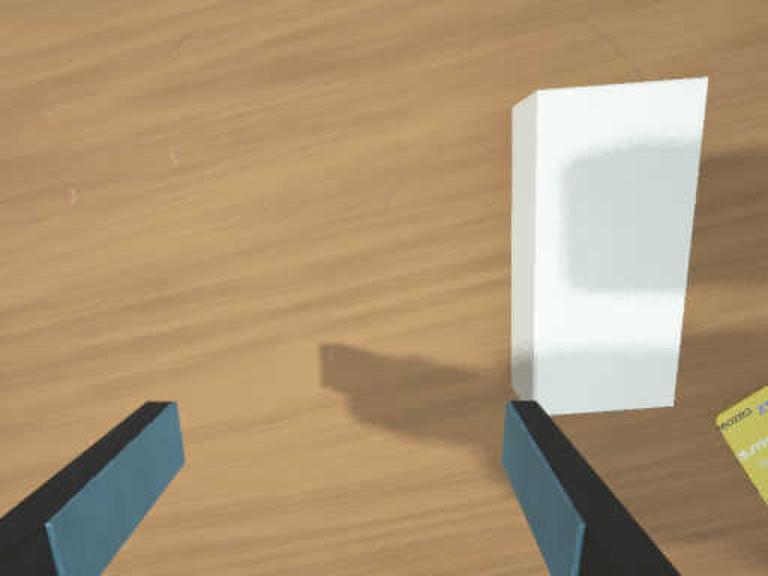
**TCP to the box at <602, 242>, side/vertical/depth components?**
Right: 7.2cm / up: 3.9cm / forward: 3.5cm

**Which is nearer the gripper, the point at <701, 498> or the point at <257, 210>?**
The point at <257, 210>

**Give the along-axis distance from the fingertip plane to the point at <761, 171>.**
5.8cm

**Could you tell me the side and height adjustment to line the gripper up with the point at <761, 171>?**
Right: 13.5cm / up: 6.0cm

